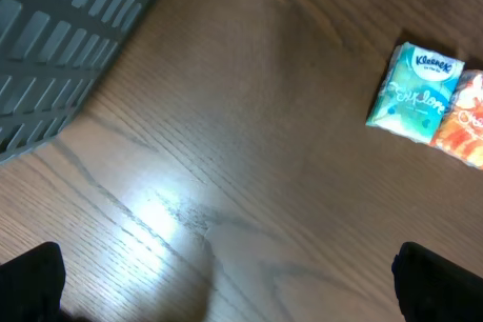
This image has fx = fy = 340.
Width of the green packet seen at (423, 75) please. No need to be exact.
Best guess: 5 cm.
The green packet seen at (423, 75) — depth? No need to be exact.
I'd say 28 cm.
